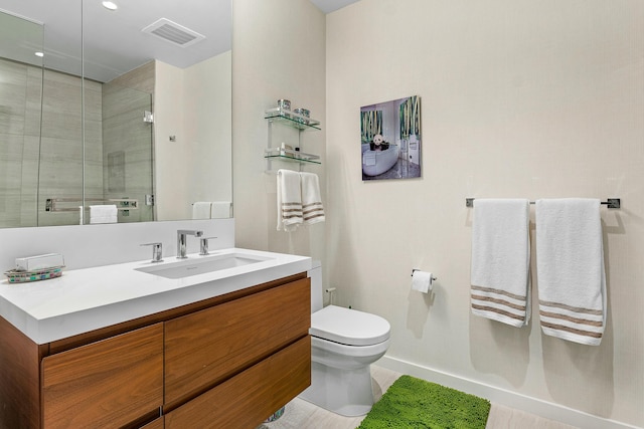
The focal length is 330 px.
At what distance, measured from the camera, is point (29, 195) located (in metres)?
1.11

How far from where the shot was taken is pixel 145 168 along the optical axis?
143 cm

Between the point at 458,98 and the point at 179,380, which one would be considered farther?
the point at 458,98

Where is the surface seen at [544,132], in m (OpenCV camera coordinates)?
(1.15, -0.43, 1.69)

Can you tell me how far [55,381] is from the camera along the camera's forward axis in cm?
69

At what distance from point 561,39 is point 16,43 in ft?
7.62

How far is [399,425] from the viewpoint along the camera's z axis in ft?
5.32

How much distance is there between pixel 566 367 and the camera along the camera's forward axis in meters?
1.65

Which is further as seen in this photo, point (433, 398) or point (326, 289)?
point (326, 289)

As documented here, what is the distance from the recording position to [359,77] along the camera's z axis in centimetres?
231

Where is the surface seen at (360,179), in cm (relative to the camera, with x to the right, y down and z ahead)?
(28, -25, 232)

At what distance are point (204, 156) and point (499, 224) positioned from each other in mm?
1588

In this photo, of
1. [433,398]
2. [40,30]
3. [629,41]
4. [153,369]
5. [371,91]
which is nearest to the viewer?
[153,369]

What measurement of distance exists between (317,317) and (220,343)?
0.93m

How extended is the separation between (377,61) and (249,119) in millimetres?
998

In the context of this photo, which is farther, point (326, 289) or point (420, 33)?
point (326, 289)

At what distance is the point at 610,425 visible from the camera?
5.10 ft

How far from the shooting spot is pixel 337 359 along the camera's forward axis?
65.7 inches

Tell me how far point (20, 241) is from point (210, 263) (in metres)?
0.66

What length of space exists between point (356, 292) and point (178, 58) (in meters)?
1.81

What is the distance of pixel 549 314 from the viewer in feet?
5.21

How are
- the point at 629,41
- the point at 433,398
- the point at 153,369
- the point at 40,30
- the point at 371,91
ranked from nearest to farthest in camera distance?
the point at 153,369 < the point at 40,30 < the point at 629,41 < the point at 433,398 < the point at 371,91

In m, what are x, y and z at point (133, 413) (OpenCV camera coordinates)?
(-0.47, 0.50, 0.82)
